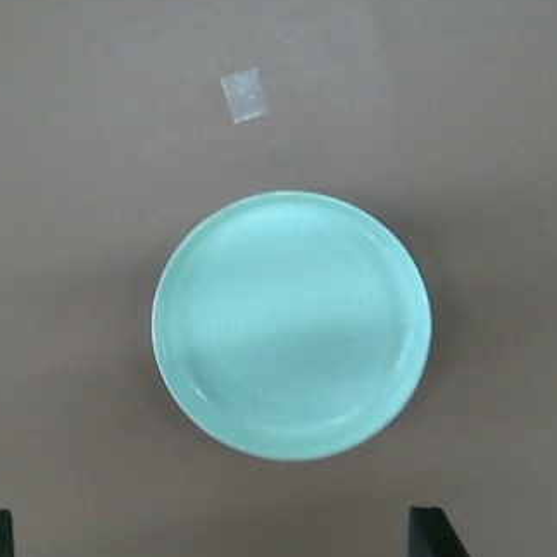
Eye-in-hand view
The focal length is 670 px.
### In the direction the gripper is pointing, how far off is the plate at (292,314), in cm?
Roughly 29.8 centimetres

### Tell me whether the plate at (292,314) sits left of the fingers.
No

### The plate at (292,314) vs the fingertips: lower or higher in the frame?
Higher

